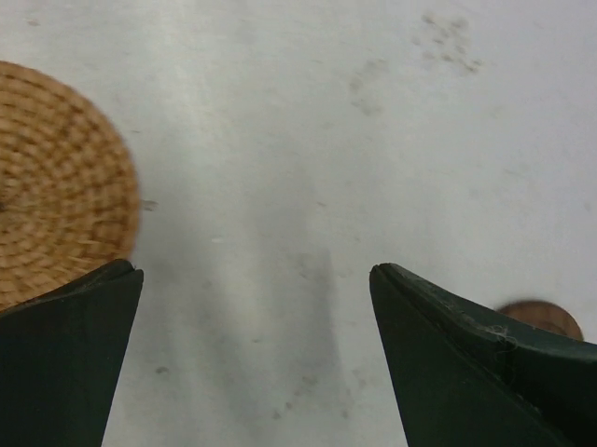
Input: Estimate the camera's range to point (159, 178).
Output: 16.5cm
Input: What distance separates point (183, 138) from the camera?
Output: 16.6cm
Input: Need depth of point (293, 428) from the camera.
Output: 20.8cm
